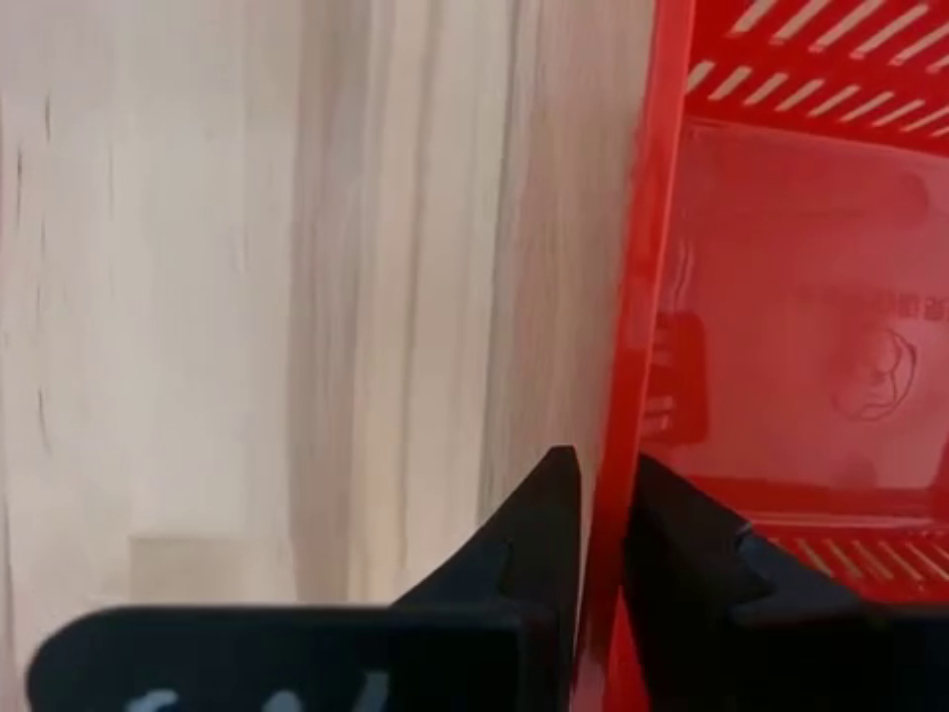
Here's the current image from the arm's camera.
hand lateral shift for the red basket at (894, 374) ... 12.7 centimetres to the right.
fingertip plane to the red basket at (894, 374) ... 13.3 centimetres.
